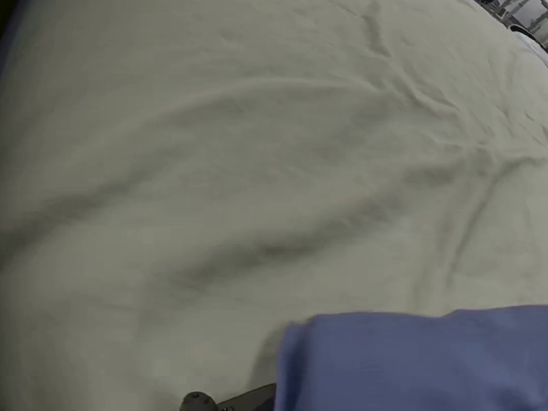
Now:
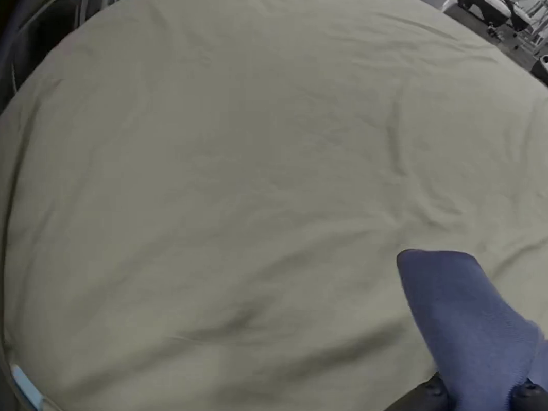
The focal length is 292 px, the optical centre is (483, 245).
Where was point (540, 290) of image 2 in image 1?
[546, 207]
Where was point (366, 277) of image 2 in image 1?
[330, 140]
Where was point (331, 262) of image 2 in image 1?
[281, 116]
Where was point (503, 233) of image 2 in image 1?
[500, 138]
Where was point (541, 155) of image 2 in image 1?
[525, 87]
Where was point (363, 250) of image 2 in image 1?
[328, 110]
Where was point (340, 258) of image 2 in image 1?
[295, 114]
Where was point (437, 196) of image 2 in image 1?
[424, 83]
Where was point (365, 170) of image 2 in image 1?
[338, 40]
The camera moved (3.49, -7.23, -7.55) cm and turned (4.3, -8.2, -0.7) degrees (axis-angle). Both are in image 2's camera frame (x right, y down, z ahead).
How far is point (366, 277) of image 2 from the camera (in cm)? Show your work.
Same point in image 1: (330, 140)
Lens distortion: too large to triangulate
Depth ~ 22.6 cm
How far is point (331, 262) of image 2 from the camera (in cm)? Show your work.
Same point in image 1: (281, 116)
Lens distortion: too large to triangulate
Depth ~ 21.2 cm
